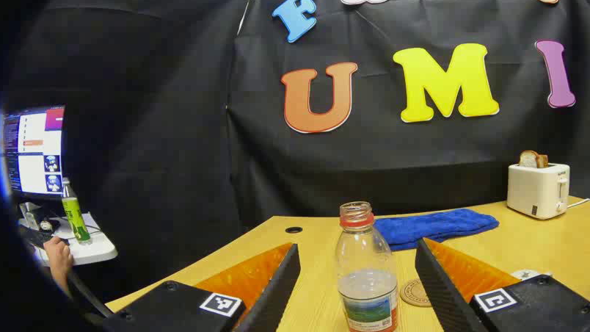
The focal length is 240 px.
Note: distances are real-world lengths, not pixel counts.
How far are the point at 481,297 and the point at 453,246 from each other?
1.500 feet

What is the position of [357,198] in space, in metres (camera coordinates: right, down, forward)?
(0.201, 0.125, 0.752)

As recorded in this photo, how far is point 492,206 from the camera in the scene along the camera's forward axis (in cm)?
54.6

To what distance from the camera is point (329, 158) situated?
77.3cm

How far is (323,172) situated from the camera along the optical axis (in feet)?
2.574

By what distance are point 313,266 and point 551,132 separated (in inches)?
34.34

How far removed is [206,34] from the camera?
0.856 m

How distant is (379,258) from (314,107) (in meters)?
0.715

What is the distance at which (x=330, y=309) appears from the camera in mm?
289

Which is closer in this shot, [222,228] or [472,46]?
[472,46]

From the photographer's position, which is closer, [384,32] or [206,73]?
[384,32]

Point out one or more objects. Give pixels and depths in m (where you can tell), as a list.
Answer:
- wooden table [552, 247]
- round cork coaster [415, 292]: 0.275 m
- white toaster [538, 189]: 0.351 m
- clear water bottle [367, 276]
- folded blue towel [434, 226]: 0.469 m
- monitor [32, 151]

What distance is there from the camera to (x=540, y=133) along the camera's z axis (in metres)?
0.442

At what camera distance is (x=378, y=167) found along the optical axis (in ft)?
2.299

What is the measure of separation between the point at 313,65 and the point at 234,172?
55.9cm

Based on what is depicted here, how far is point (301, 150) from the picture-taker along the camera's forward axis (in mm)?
816

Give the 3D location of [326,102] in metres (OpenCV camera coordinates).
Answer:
(0.106, -0.252, 0.789)

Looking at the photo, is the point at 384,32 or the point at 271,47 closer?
the point at 384,32
